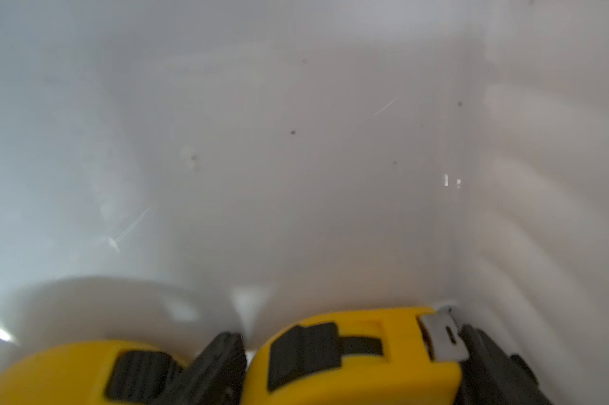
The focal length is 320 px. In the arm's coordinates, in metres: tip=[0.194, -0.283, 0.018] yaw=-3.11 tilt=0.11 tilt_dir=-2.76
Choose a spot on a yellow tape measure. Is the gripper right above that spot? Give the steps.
Yellow tape measure: at (356, 373)
Spot straight below the gripper: (352, 347)
Offset right in the image ≈ 0.000 m
Offset up in the image ≈ 0.016 m, ignoring height (the point only appears below the landing spot because of the viewpoint)
Image right, in the arm's axes = (cos(yaw), sin(yaw)) = (cos(-3.11), sin(-3.11)) = (-1.000, -0.032)
Image up, in the arm's axes = (-sin(yaw), cos(yaw)) = (0.032, -1.000)
Move = offset right × image right + offset up × image up = 0.000 × (-1.000, -0.032) + 0.016 × (0.032, -1.000) = (0.001, -0.016) m
New position = tip + move = (0.194, -0.283) + (0.001, -0.016) = (0.195, -0.299) m
Length of the move = √(0.001² + (-0.016)²) = 0.016 m
Lined up (within 0.02 m)? 0.016 < 0.02, so yes
